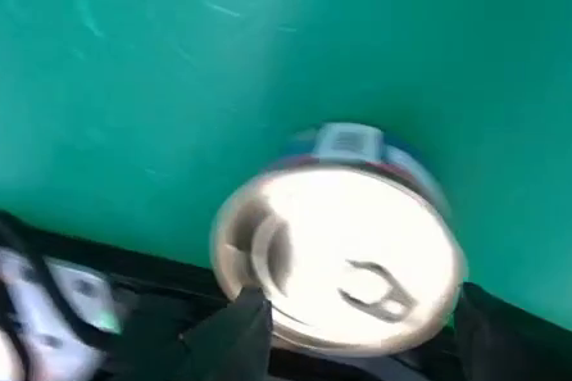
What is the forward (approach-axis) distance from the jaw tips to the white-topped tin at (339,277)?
about 4.0 centimetres
